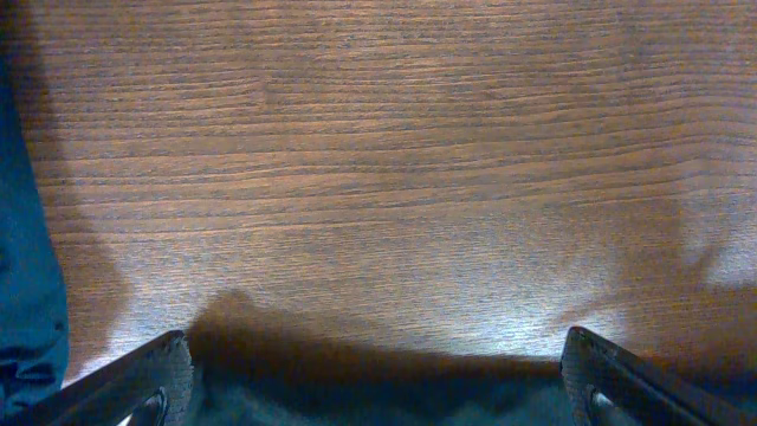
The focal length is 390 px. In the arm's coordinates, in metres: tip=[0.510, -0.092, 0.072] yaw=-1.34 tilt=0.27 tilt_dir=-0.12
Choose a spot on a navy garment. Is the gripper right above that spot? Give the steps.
Navy garment: at (32, 289)
Where the gripper would land: (361, 252)
Error right in the image ~ -0.127 m
Error up in the image ~ -0.007 m
Image right, in the arm's axes = (cos(yaw), sin(yaw)) = (cos(-1.34), sin(-1.34)) = (0.229, -0.973)
Image up, in the arm's axes = (-sin(yaw), cos(yaw)) = (0.973, 0.229)
Move = error right * image right + error up * image up = -0.127 * (0.229, -0.973) + (-0.007) * (0.973, 0.229) = (-0.036, 0.122) m
Goal = tip + move = (0.510, -0.092) + (-0.036, 0.122) = (0.474, 0.030) m
Distance to move = sqrt((-0.036)**2 + 0.122**2) = 0.127 m
Lined up (within 0.02 m)? 0.127 >= 0.02, so no
